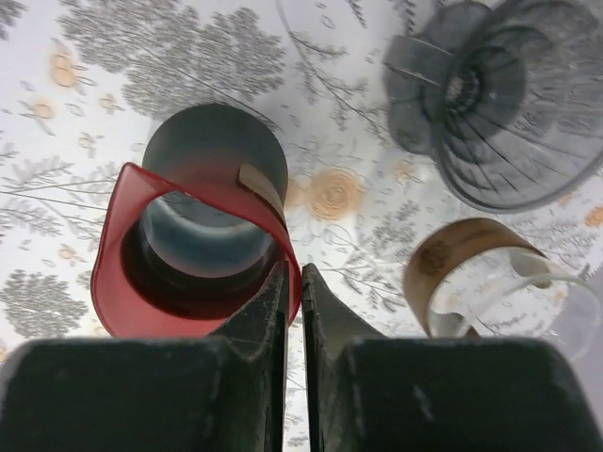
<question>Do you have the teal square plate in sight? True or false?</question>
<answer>False.</answer>
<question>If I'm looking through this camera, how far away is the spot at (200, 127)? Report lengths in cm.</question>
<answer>22.5 cm.</answer>
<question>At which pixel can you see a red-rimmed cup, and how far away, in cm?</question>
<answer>(218, 141), 22.6 cm</answer>
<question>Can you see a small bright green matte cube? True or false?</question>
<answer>False.</answer>
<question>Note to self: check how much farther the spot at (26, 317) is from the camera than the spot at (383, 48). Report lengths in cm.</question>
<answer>4.9 cm.</answer>
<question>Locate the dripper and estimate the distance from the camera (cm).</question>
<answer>(513, 94), 22.0 cm</answer>
